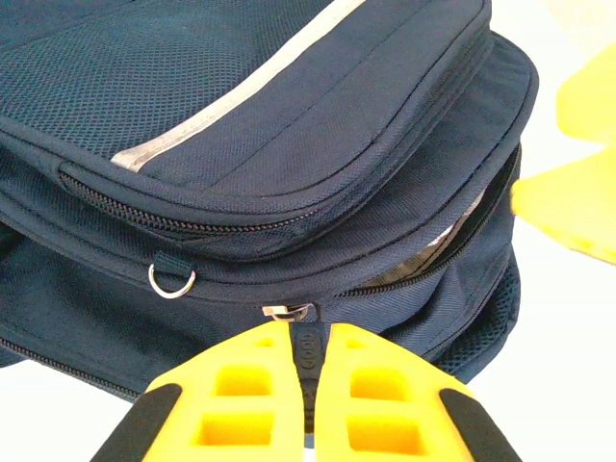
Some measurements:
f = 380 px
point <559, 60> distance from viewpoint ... 45.3 centimeters.
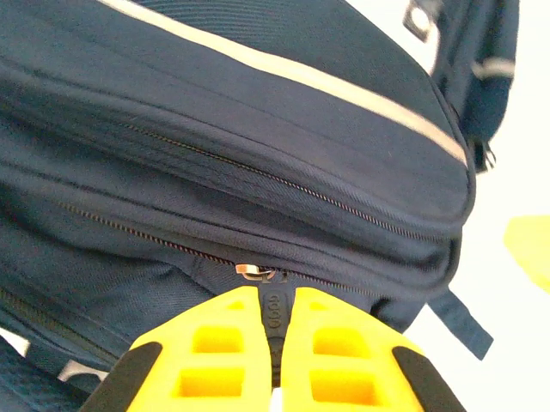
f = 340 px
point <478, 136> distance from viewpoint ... 31.4 centimeters.
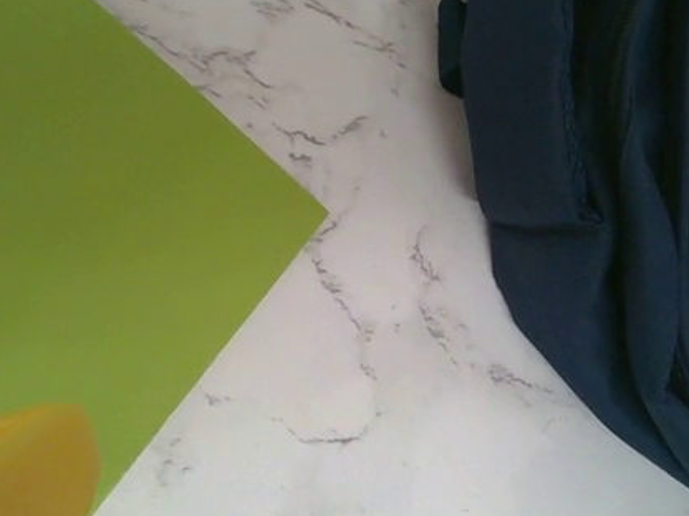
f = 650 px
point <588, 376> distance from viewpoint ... 21.1 centimeters.
